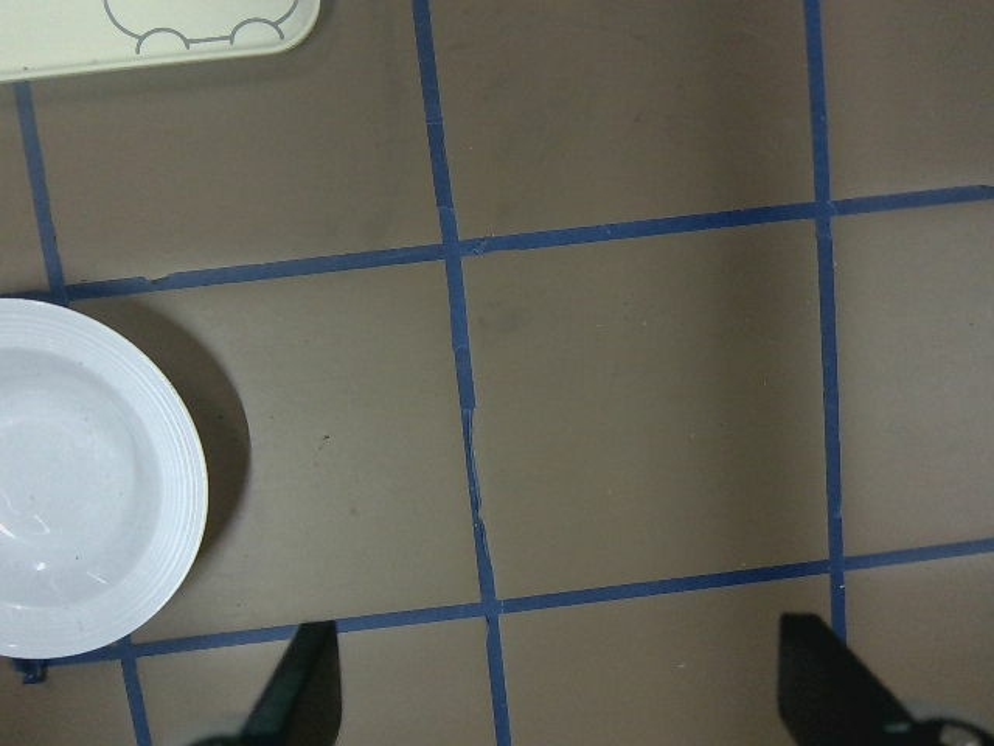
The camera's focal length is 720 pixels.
<question>For the next grasp on the plate seen at (x=101, y=454), shift left or shift right?</question>
<answer>left</answer>
<question>Is the gripper going to be short of the plate seen at (x=101, y=454) even after moving 170 mm in the direction it points?</question>
<answer>yes</answer>
